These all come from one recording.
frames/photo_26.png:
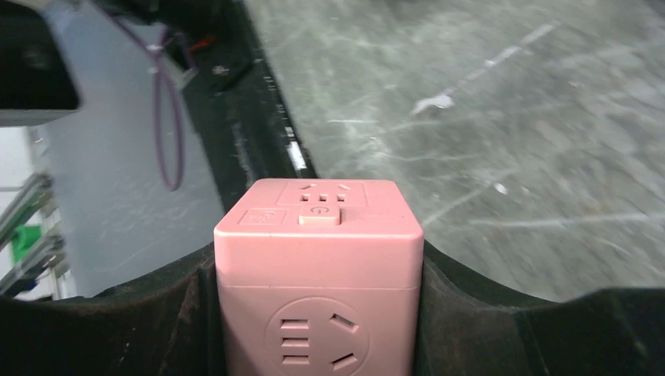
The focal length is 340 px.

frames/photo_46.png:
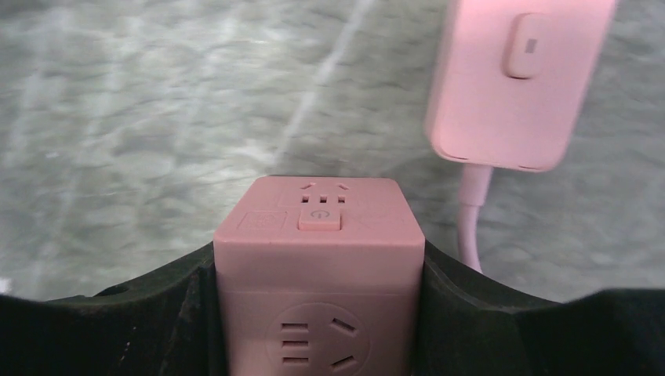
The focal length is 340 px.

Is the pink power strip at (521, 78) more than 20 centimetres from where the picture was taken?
no

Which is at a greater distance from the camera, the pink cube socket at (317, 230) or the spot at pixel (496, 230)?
spot at pixel (496, 230)

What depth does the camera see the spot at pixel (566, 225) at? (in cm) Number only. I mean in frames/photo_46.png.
14.9

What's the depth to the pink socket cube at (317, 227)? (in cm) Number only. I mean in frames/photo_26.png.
9.1

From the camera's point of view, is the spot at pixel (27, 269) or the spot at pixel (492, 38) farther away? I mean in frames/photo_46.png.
spot at pixel (27, 269)

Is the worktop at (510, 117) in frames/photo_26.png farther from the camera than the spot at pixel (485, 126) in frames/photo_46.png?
yes

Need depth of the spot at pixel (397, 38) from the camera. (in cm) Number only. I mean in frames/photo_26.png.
28.7

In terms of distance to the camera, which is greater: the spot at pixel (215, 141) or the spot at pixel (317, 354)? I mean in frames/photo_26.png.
spot at pixel (215, 141)

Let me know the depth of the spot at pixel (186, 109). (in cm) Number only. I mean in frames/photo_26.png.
42.1

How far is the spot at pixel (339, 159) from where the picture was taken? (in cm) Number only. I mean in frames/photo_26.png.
31.2

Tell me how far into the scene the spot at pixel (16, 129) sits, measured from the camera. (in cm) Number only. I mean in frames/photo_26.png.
69.6

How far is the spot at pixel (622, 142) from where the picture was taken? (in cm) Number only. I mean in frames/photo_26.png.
20.9

